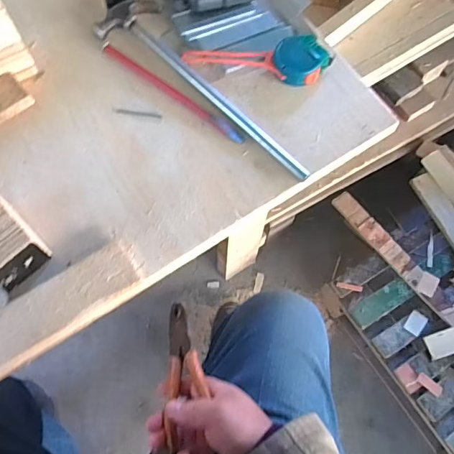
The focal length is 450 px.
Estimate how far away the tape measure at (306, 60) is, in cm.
59.6
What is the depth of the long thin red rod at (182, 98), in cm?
59.8
